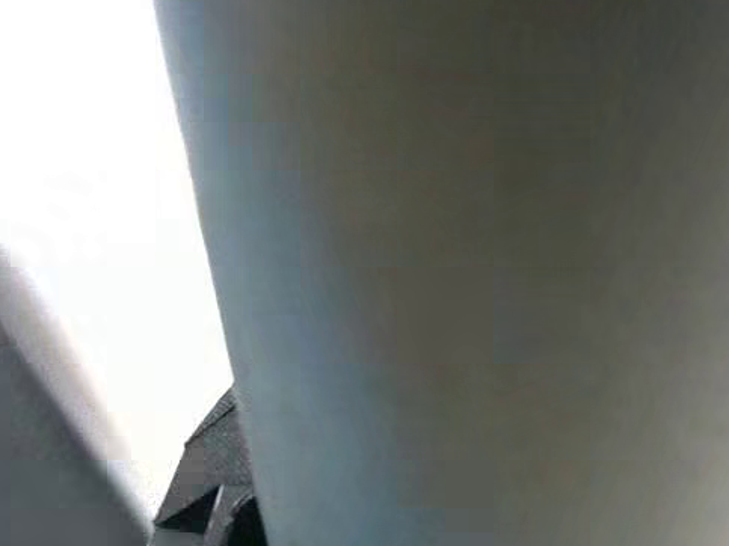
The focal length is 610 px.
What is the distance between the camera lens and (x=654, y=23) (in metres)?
0.04

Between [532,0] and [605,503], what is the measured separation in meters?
0.05

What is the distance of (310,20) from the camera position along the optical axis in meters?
0.05

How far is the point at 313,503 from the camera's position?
0.210 feet

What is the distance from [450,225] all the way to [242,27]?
0.082 feet

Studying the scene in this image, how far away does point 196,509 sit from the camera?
2.80 inches

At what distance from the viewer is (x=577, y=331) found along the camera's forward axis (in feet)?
0.17

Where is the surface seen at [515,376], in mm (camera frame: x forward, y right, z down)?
(54, 14, 9)

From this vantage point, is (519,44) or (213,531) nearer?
(519,44)

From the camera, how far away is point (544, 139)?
4.7 cm

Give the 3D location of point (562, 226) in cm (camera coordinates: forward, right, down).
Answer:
(5.0, 1.6, -0.4)

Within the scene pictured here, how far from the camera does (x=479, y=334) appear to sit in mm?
54

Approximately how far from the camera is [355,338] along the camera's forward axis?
56 mm

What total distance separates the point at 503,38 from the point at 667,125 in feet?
0.05

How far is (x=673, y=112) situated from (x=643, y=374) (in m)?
0.02

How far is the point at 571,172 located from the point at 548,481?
0.095ft

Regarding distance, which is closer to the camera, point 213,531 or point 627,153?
point 627,153

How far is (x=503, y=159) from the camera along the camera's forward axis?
4.8cm

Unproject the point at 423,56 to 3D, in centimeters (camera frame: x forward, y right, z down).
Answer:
(4.7, 0.5, -1.7)
